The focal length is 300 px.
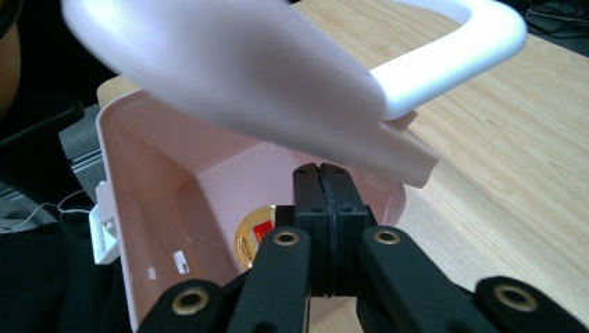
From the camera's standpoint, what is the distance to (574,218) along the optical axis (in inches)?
10.68

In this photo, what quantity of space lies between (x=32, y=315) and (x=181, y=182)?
0.170 m

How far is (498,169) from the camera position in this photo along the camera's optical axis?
1.022 ft

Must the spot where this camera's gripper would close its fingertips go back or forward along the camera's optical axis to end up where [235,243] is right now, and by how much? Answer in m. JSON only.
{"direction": "forward", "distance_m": 0.163}

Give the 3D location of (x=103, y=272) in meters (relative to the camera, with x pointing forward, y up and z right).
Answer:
(0.299, -0.107, -0.190)

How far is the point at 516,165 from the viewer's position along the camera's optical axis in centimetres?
31.1

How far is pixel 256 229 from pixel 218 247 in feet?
0.159

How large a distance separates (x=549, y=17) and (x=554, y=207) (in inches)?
72.74

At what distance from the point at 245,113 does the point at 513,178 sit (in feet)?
1.081

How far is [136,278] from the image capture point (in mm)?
168

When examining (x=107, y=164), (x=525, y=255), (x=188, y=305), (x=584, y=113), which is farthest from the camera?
(x=584, y=113)

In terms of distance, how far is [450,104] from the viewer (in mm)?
376

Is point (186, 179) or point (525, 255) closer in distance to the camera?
point (525, 255)

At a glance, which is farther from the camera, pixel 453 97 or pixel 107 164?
pixel 453 97

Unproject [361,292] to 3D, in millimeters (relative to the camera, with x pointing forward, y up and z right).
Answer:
(76, -32, 17)

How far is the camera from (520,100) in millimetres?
364

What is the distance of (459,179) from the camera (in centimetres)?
31.1

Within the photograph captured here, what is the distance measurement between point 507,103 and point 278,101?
397mm

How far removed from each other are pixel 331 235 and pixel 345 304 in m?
0.203

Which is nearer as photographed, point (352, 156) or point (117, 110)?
point (352, 156)

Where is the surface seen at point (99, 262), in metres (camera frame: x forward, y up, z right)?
(0.194, -0.063, -0.126)

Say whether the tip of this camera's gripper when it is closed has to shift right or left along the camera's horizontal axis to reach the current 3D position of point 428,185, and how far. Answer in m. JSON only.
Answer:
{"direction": "right", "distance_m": 0.130}

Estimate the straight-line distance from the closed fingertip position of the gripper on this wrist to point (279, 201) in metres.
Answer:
0.211

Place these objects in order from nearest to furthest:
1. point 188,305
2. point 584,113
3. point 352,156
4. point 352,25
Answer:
point 188,305, point 352,156, point 584,113, point 352,25

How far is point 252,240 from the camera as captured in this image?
274mm

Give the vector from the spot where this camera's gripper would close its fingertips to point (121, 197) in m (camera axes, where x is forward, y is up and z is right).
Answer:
(0.095, -0.015, -0.128)

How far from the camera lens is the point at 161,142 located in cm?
30.8
